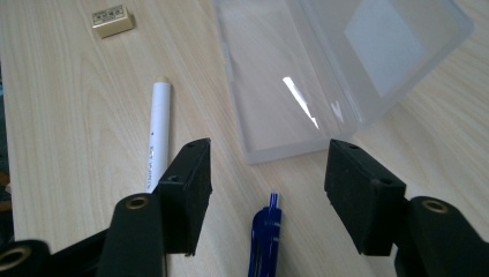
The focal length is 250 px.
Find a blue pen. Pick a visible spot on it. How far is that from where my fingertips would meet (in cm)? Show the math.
Where the fingertips would meet: at (264, 153), depth ≈ 11.2 cm
Blue pen: at (265, 229), depth ≈ 14.0 cm
Ahead = object depth - fingertip depth = 14.0 - 11.2 = 2.8 cm
Right of the fingertips ≈ 0.3 cm
Down from the fingertips ≈ 4.4 cm
Total distance = sqrt(ahead^2 + right^2 + down^2) = sqrt(2.8^2 + 0.3^2 + 4.4^2) = 5.2 cm
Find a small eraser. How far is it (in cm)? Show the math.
Position in the image: (112, 20)
Edges: (92, 27), (131, 15)
Apparent span = sqrt((131 - 92)^2 + (27 - 15)^2) = 41 px
Physical span ≈ 3.5 cm
Distance from the camera = focal length * physical span / apparent span = 250 * 3.5 / 41 = 21.3 cm
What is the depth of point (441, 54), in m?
0.104
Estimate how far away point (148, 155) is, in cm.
16.4
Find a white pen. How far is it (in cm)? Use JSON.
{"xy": [162, 87], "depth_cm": 18.6}
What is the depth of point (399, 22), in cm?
12.3
